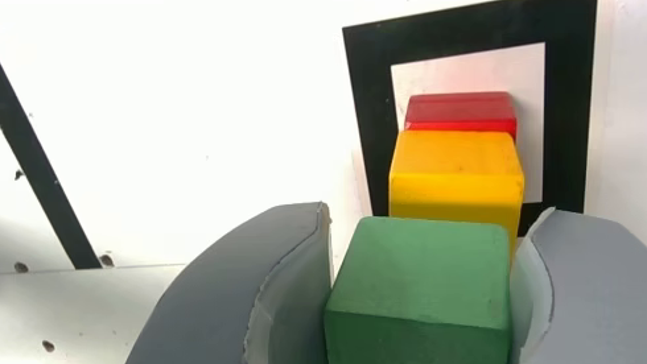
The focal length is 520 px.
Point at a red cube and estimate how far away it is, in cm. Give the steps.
Pixel: (472, 110)
Opposite edges: (408, 107), (514, 116)
Apparent size = √((514 - 408)² + (116 - 107)²) = 106 px
Physical size ≈ 4.1 cm
Depth = focal length · physical size / apparent size = 520 · 4.1 / 106 = 20.1 cm
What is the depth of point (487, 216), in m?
0.16
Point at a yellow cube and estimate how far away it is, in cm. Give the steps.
Pixel: (457, 176)
Opposite edges: (390, 172), (521, 194)
Apparent size = √((521 - 390)² + (194 - 172)²) = 133 px
Physical size ≈ 3.9 cm
Depth = focal length · physical size / apparent size = 520 · 3.9 / 133 = 15.2 cm
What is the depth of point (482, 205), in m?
0.15
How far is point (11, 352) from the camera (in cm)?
37.4
